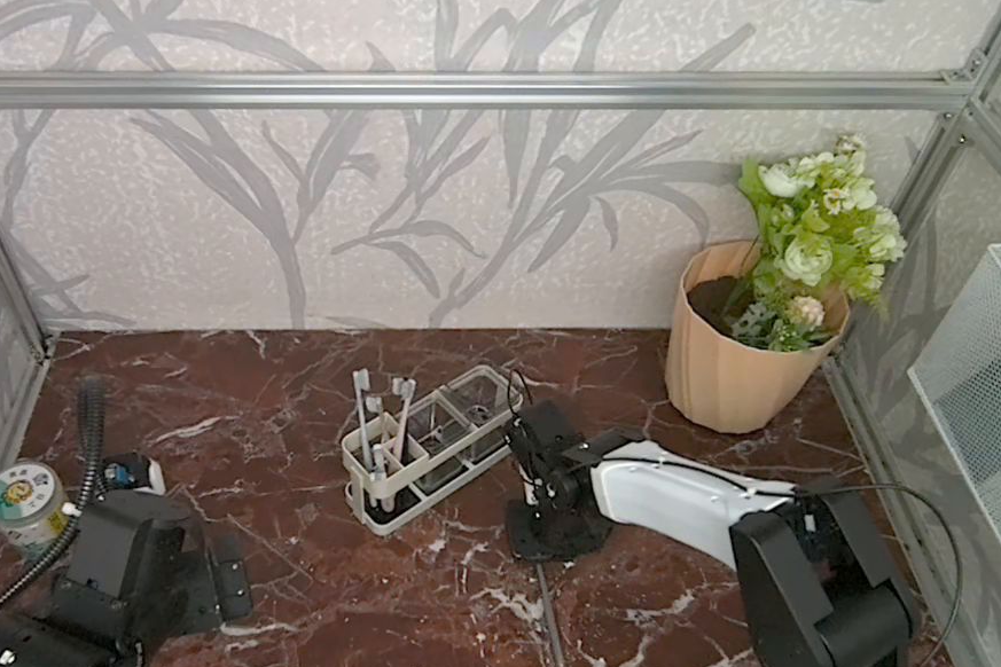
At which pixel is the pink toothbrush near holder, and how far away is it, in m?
(404, 386), 0.924 m
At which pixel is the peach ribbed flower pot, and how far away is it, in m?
(724, 381), 1.029 m
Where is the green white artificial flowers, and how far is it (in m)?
(826, 238), 0.933 m
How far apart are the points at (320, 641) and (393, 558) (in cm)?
13.0
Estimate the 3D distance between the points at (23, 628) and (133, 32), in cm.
69.5
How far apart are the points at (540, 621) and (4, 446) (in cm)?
76.1
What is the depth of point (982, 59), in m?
0.93
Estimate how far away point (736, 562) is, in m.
0.56
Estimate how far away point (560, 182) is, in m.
1.09
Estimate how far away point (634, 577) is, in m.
0.99
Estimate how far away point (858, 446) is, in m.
1.12
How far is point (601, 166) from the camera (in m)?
1.07
